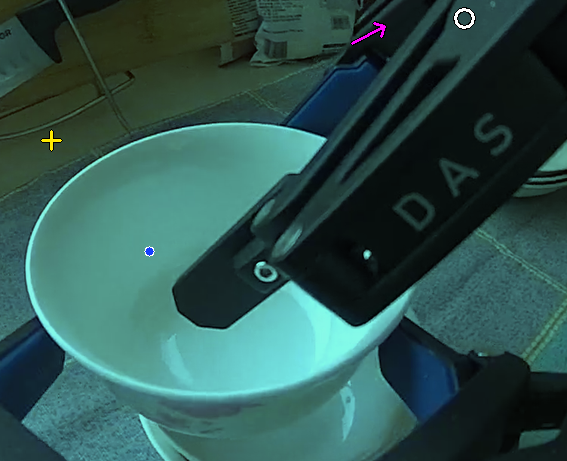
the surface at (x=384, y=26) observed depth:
17cm
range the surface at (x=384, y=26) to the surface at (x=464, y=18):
9cm
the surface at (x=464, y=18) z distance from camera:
8cm
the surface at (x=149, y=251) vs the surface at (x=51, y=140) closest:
the surface at (x=149, y=251)
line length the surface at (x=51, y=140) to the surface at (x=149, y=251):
29cm
